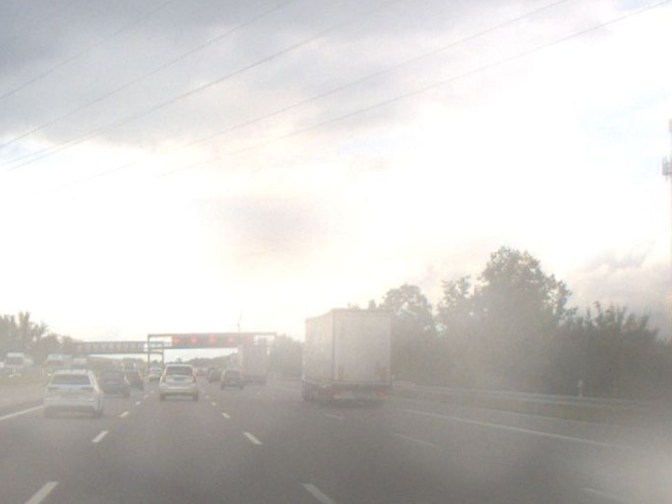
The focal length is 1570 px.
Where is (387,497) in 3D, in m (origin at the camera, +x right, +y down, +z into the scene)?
(0.65, 2.91, 19.48)

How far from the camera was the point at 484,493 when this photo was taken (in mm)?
20104

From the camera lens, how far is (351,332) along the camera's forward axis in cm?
6528

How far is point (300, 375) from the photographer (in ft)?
213

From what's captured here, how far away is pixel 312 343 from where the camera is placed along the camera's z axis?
214 feet

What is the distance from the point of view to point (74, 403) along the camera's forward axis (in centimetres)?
4626

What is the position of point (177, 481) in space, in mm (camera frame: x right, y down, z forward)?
(-2203, 3047, 21643)

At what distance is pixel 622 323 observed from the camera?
7638cm

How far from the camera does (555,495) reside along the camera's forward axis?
20170 mm

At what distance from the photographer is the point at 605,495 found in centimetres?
2013

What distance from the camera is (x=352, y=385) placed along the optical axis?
6510 centimetres
